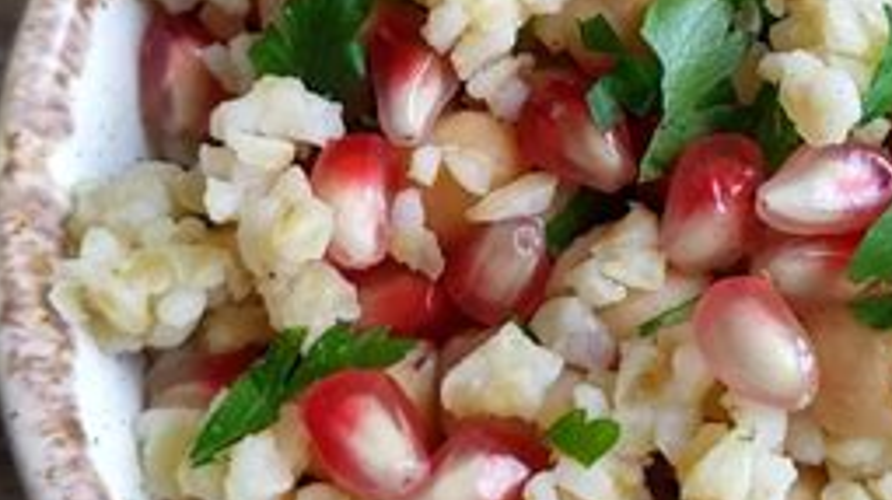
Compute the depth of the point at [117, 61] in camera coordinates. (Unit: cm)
22.2 cm.
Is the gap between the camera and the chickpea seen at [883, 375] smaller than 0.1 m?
No.
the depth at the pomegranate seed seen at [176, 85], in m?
0.222 m.
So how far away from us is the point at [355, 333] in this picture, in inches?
8.1 in.
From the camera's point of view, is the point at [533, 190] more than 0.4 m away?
No.
